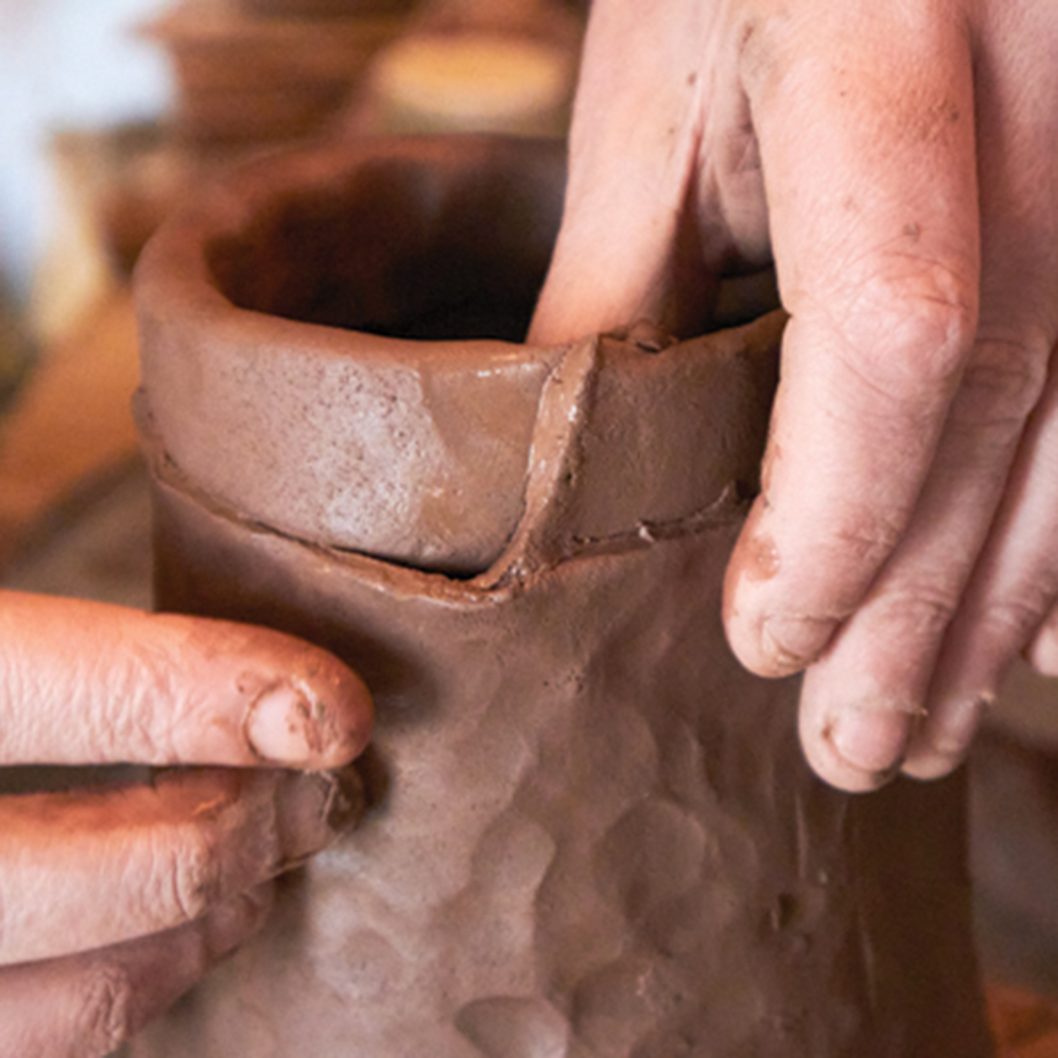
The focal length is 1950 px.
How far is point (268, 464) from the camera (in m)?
0.205
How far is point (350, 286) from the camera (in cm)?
25.3
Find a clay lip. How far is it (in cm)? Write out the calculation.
Location: (420, 395)
Opposite edges: (134, 290), (759, 443)
Apparent span = sqrt((759 - 134)^2 + (443 - 290)^2) = 643 px
Real span: about 6.8 cm
Distance = focal length * real span / apparent span = 1950 * 6.8 / 643 = 20.6 cm
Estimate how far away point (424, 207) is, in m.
0.255
